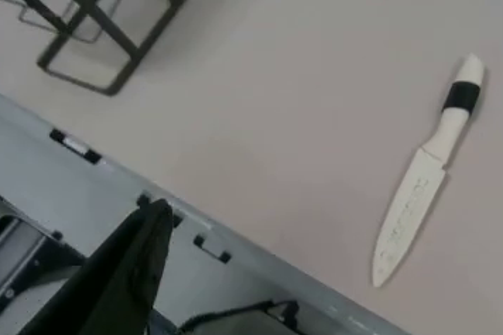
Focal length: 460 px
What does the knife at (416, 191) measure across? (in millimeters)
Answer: About 25 mm across.
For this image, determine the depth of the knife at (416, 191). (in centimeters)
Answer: Roughly 32.4 cm from the viewpoint.
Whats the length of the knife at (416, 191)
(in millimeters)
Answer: 182 mm end to end.
